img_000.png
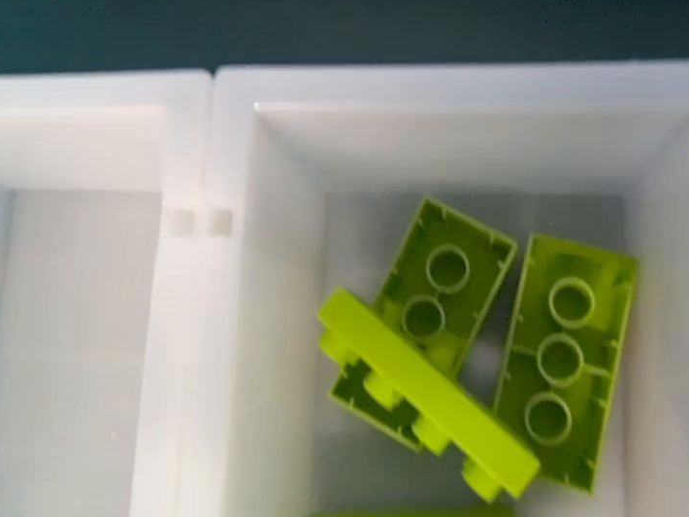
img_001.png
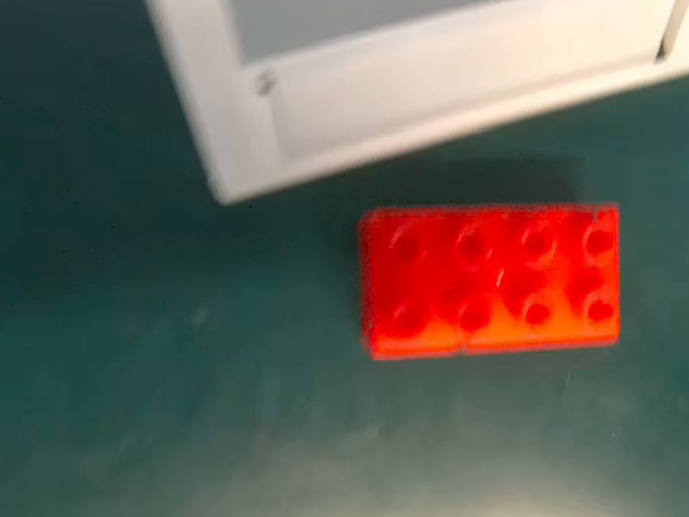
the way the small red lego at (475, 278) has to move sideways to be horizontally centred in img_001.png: left.
